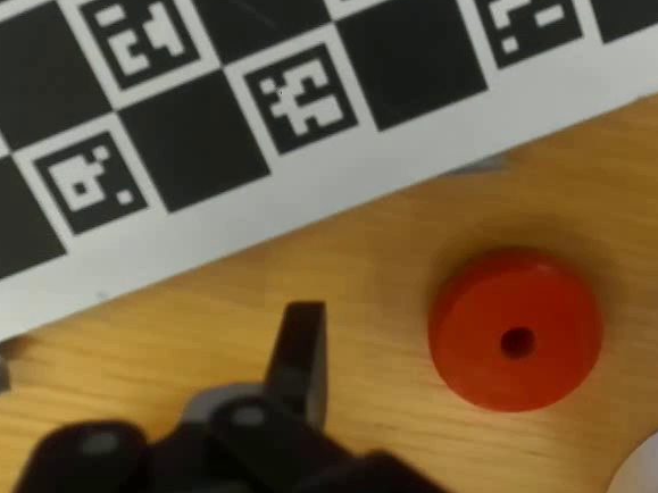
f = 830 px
Query: Moving the black-and-white checkered board located at (81, 34) toward the orange token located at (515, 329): is that a move to the left or to the right in this view?
Result: Right.
Query: If the black-and-white checkered board located at (81, 34) were slid to the orange token, which way would it move in the image, down or up?
Result: Down.
Query: Estimate the width of the orange token: is it above 2 centimetres? True or false?
Result: True.
